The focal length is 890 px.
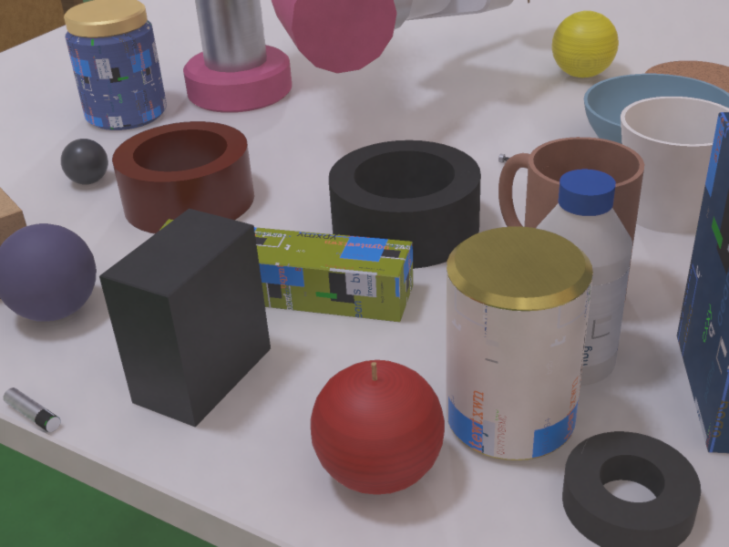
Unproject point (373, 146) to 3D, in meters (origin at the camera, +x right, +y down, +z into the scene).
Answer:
(0.007, -0.101, 0.710)

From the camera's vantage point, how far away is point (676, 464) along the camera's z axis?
456 mm

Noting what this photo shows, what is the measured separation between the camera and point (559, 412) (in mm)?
473

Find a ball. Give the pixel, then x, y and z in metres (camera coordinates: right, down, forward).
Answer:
(84, 161), at (-0.238, -0.095, 0.757)

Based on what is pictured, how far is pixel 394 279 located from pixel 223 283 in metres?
0.119

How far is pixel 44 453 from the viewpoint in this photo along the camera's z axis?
1.759 feet

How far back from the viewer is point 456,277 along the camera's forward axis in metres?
0.448

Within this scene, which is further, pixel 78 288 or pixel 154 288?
pixel 78 288

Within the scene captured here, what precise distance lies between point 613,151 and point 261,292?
0.803ft

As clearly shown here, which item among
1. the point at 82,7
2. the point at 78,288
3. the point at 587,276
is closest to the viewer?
the point at 587,276

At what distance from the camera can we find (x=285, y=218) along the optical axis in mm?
718

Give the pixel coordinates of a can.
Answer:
[515, 340]

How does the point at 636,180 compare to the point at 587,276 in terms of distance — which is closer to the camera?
the point at 587,276

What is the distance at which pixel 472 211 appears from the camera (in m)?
0.654

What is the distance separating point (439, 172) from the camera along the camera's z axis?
698 millimetres

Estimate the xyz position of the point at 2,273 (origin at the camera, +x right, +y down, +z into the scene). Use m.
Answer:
(-0.236, 0.000, 0.580)

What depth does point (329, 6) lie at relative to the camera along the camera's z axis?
26.61 inches

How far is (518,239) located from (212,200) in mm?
304

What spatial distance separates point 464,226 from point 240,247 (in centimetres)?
19.7
